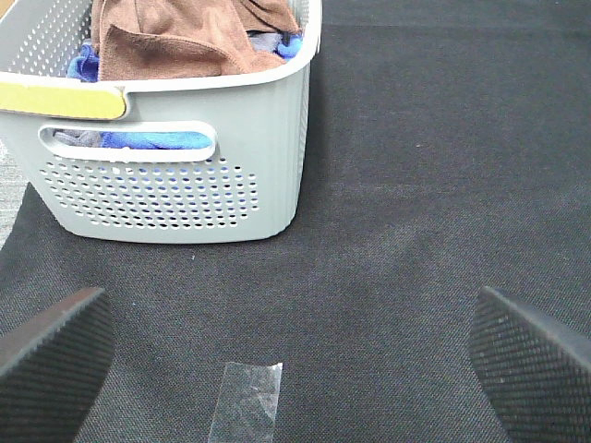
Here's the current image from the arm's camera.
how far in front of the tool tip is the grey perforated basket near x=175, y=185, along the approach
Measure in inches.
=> I'd say 9.4 inches.
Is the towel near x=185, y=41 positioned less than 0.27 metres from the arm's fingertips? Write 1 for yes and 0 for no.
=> 0
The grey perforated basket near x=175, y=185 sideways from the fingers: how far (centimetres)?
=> Best guess: 8.9 centimetres left.
